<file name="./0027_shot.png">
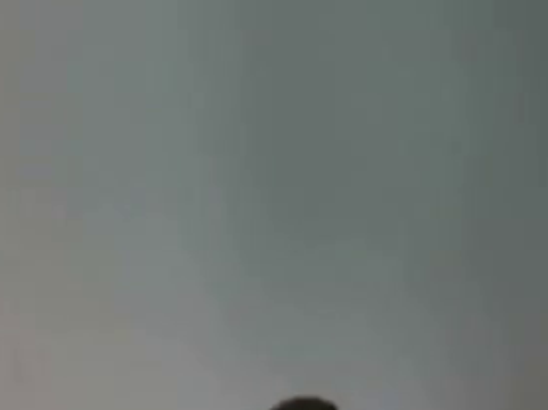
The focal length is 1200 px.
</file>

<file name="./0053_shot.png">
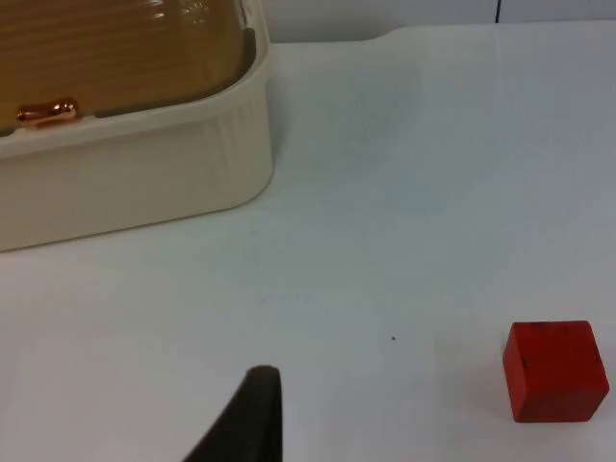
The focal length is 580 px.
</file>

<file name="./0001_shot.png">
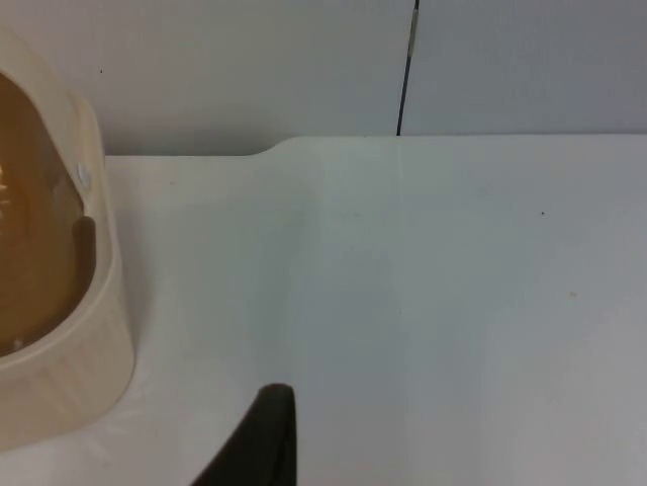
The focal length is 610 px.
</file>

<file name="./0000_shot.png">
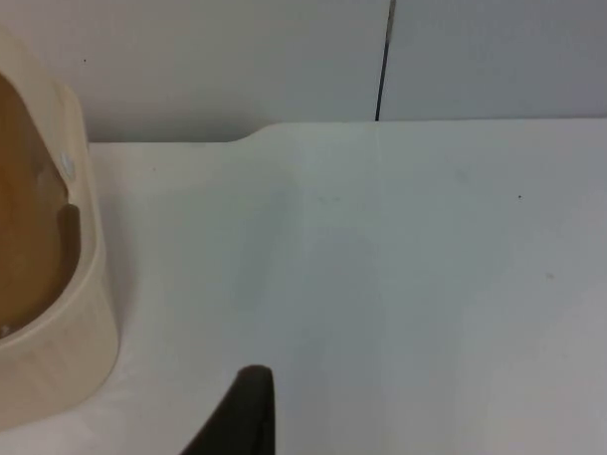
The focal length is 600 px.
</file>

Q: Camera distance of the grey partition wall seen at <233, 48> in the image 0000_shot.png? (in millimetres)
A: 587 millimetres.
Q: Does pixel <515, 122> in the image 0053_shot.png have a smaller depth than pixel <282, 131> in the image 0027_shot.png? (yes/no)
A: No.
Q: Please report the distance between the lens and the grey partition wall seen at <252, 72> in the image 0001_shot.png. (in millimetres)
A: 592 millimetres.
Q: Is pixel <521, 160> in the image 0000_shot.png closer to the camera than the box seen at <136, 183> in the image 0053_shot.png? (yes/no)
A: No.
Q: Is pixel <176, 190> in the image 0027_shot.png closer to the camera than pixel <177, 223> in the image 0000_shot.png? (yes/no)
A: Yes.
